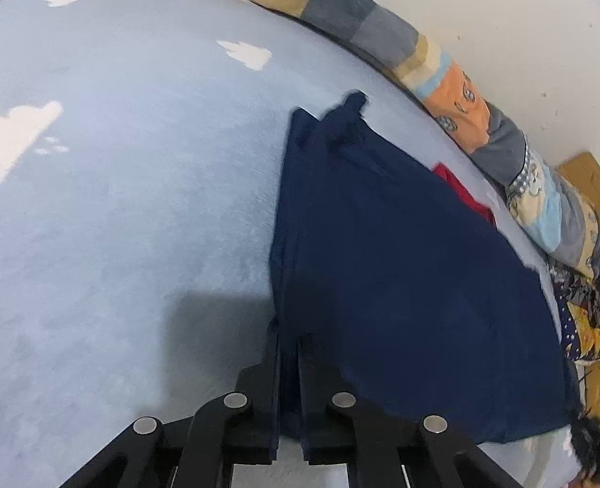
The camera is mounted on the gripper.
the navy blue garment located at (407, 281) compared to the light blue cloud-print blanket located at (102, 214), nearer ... The light blue cloud-print blanket
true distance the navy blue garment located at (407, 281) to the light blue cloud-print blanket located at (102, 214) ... 22.7 cm
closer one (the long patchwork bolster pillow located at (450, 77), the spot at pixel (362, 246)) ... The spot at pixel (362, 246)
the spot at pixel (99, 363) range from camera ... 11.3 cm
